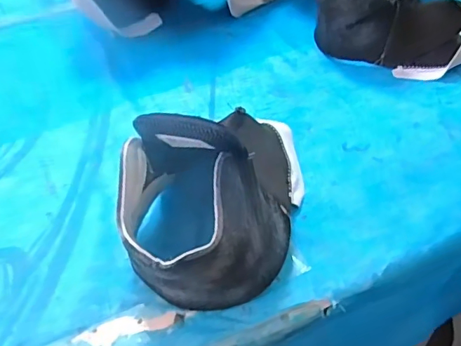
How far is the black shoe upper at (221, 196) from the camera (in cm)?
51.5
